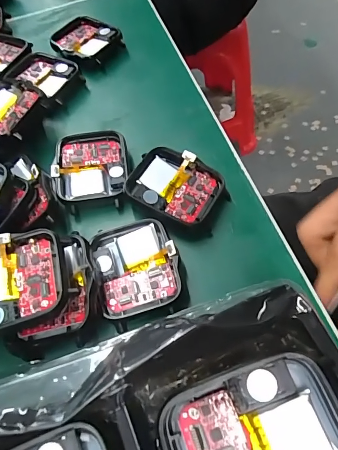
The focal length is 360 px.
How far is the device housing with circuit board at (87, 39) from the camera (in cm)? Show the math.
Edge pixels: (50, 40), (123, 40)
True size ≈ 5.0 cm
Apparent size = 123 - 50 = 73 px
Distance from the camera = focal length · true size / apparent size = 360 · 5.0 / 73 = 24.7 cm
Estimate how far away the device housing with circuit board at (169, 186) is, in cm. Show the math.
Edge pixels: (140, 161), (212, 209)
True size ≈ 4.2 cm
Apparent size = √((212 - 140)² + (209 - 161)²) = 87 px
Distance from the camera = focal length · true size / apparent size = 360 · 4.2 / 87 = 17.4 cm
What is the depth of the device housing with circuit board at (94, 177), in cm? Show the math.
Edge pixels: (76, 134), (75, 214)
True size ≈ 4.2 cm
Apparent size = √((76 - 75)² + (214 - 134)²) = 80 px
Distance from the camera = focal length · true size / apparent size = 360 · 4.2 / 80 = 18.9 cm
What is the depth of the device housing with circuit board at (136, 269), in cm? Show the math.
Edge pixels: (127, 225), (146, 311)
True size ≈ 3.9 cm
Apparent size = √((146 - 127)² + (311 - 225)²) = 88 px
Distance from the camera = focal length · true size / apparent size = 360 · 3.9 / 88 = 16.0 cm
